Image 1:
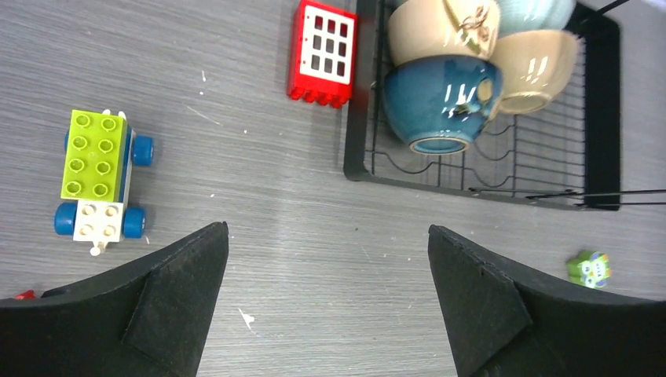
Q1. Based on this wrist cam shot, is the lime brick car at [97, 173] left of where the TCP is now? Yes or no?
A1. Yes

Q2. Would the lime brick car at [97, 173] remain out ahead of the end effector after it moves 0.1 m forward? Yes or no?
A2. No

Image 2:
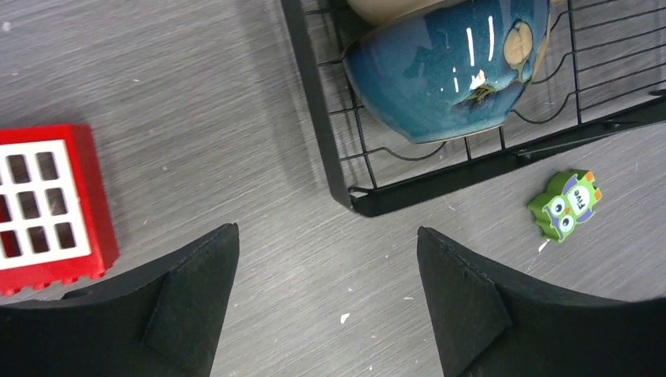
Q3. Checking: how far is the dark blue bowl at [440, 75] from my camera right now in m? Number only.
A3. 0.168

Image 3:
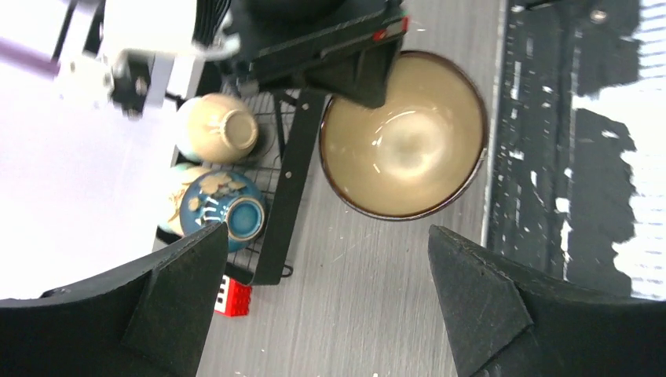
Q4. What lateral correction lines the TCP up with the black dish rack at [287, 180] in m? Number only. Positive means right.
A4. -0.058

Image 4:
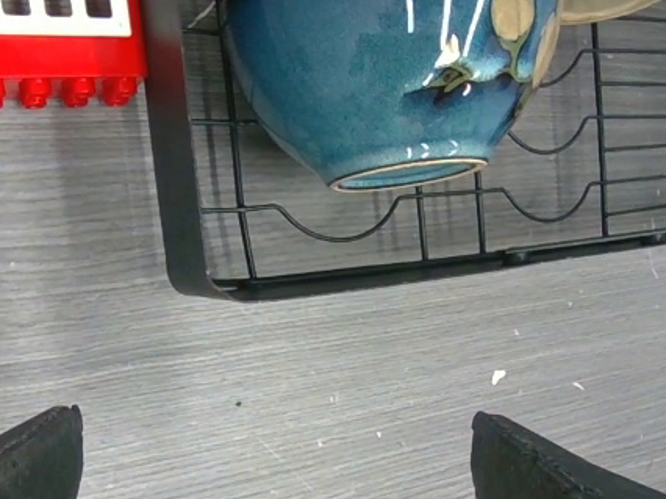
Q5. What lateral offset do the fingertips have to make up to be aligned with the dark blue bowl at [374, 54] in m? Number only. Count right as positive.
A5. 0.029

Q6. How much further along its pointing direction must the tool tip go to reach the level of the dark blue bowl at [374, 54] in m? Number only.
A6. 0.114

